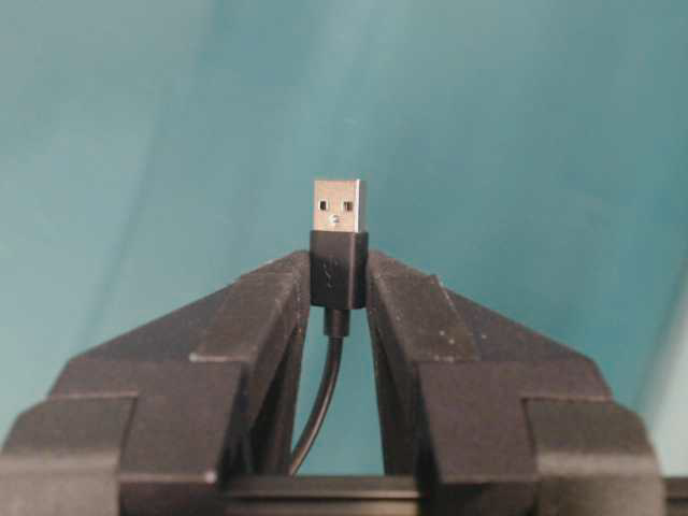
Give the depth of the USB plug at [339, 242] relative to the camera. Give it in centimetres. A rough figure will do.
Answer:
16 cm.
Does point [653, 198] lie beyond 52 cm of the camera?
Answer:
No.
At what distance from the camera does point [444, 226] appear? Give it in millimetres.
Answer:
303 mm.
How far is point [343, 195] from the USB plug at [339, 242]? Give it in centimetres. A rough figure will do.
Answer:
1 cm.
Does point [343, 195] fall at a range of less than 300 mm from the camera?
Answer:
Yes.
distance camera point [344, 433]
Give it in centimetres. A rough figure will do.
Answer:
29 cm.
